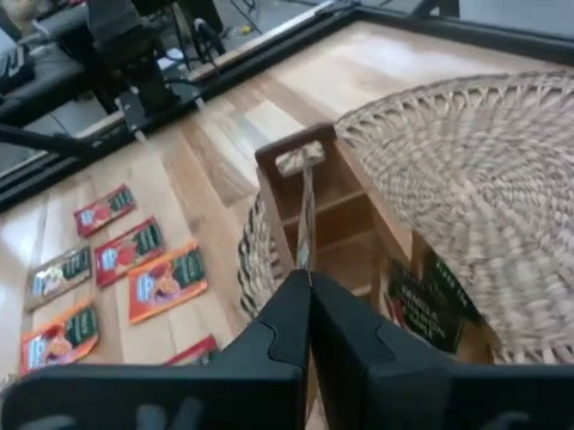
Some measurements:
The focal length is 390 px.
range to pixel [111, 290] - 36.5 centimeters
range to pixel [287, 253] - 25.2 centimeters
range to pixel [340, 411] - 7.6 centimeters
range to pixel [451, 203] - 30.3 centimeters
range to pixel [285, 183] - 33.9 centimeters
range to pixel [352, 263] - 28.2 centimeters
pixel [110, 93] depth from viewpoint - 90.8 centimeters
